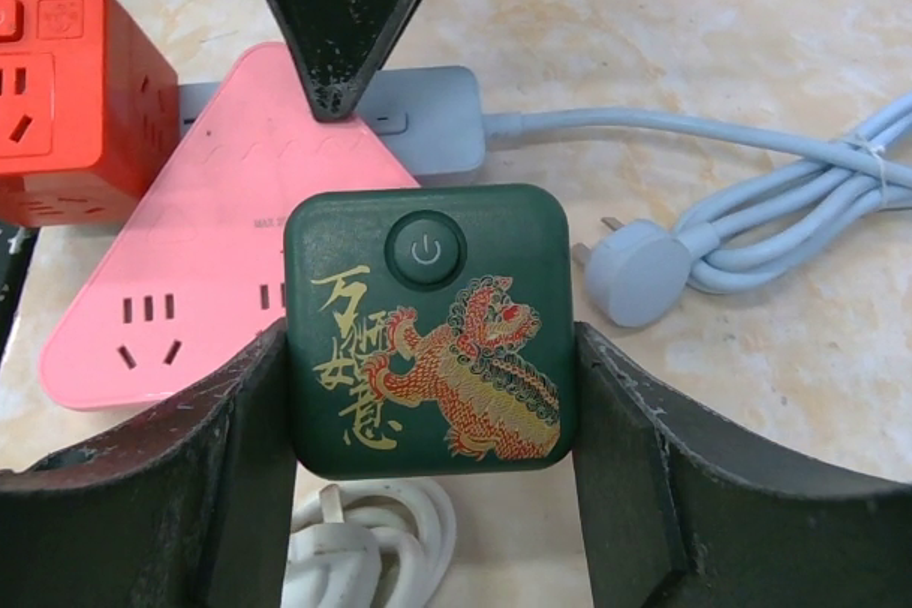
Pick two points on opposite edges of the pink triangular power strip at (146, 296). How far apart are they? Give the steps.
True size ~ 11.7 cm
Edge pixels: (48, 392), (325, 125)
Apparent size = sqrt((325 - 48)**2 + (392 - 125)**2) = 385 px
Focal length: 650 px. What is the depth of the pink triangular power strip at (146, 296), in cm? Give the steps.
Distance from the camera = focal length * true size / apparent size = 650 * 11.7 / 385 = 19.8 cm
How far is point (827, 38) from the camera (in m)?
0.322
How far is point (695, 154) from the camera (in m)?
0.282
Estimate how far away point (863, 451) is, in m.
0.219
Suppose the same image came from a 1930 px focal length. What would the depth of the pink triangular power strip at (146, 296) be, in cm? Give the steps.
Distance from the camera = focal length * true size / apparent size = 1930 * 11.7 / 385 = 58.7 cm
